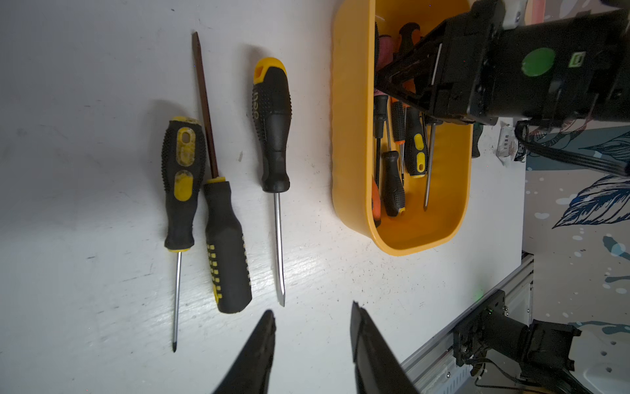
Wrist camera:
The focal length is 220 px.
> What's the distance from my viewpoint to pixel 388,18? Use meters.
approx. 0.241 m
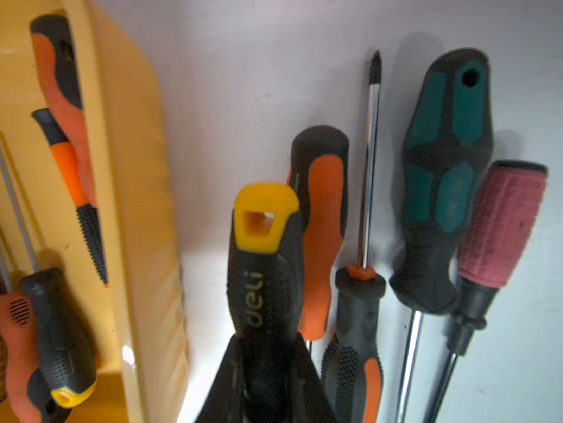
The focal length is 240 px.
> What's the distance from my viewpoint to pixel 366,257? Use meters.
approx. 0.126 m
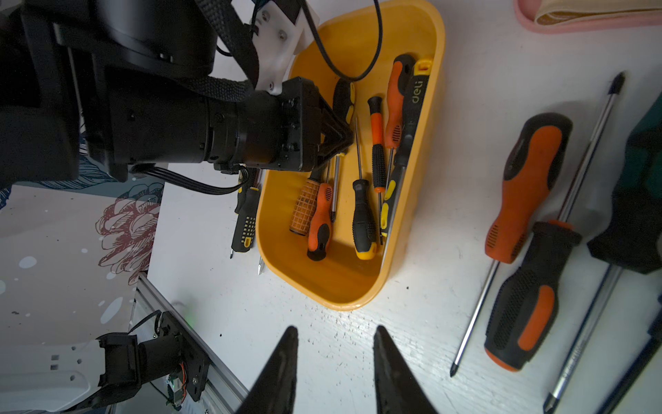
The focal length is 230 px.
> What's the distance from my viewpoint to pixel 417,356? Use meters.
approx. 0.209 m
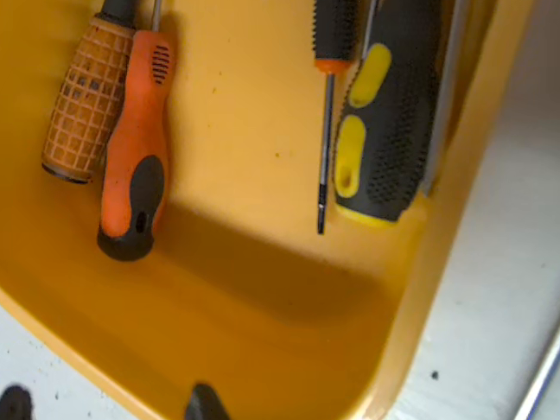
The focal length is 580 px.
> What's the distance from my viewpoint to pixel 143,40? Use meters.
approx. 0.214 m
